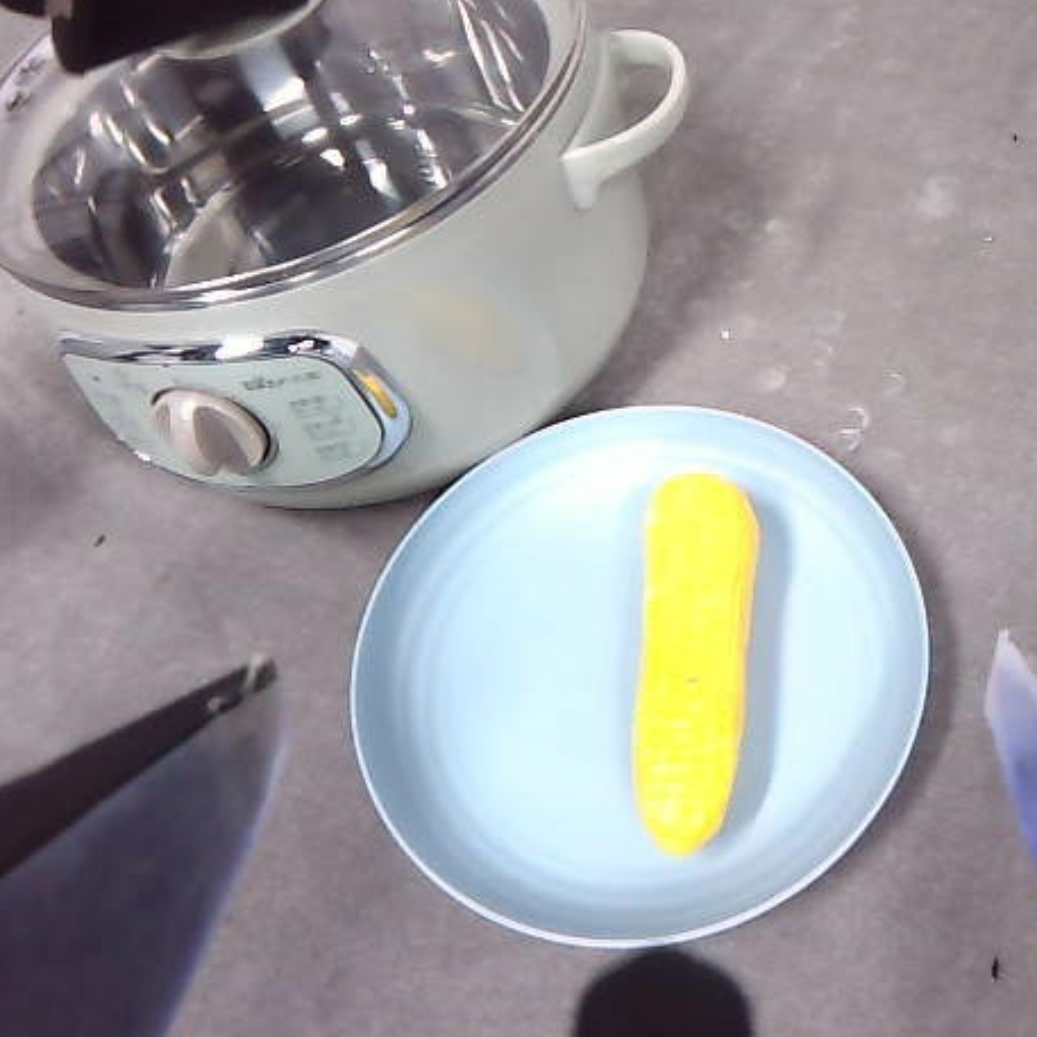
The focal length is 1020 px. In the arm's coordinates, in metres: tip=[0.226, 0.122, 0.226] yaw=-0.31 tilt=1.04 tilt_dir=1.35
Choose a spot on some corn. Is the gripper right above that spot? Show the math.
Corn: at (697, 659)
Where the gripper would land: (741, 1020)
Gap right in the image ≈ -0.008 m
Gap up in the image ≈ 0.096 m
Image right, in the arm's axes = (cos(yaw), sin(yaw)) = (cos(-0.31), sin(-0.31)) = (0.952, -0.305)
Image up, in the arm's axes = (-sin(yaw), cos(yaw)) = (0.305, 0.952)
Move = gap right × image right + gap up × image up = -0.008 × (0.952, -0.305) + 0.096 × (0.305, 0.952) = (0.022, 0.094) m
Target = tip + move = (0.226, 0.122) + (0.022, 0.094) = (0.248, 0.216) m
Distance to move = √(0.022² + 0.094²) = 0.097 m
Lined up (within 0.02 m)? 0.097 ≥ 0.02, so no
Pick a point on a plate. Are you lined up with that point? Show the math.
Plate: at (470, 697)
Where the gripper would land: (741, 1020)
Gap right in the image ≈ -0.093 m
Gap up in the image ≈ 0.105 m
Image right, in the arm's axes = (cos(yaw), sin(yaw)) = (cos(-0.31), sin(-0.31)) = (0.952, -0.305)
Image up, in the arm's axes = (-sin(yaw), cos(yaw)) = (0.305, 0.952)
Move = gap right × image right + gap up × image up = -0.093 × (0.952, -0.305) + 0.105 × (0.305, 0.952) = (-0.057, 0.128) m
Target = tip + move = (0.226, 0.122) + (-0.057, 0.128) = (0.169, 0.250) m
Distance to move = √((-0.057)² + 0.128²) = 0.140 m
Lined up (within 0.02 m)? 0.140 ≥ 0.02, so no
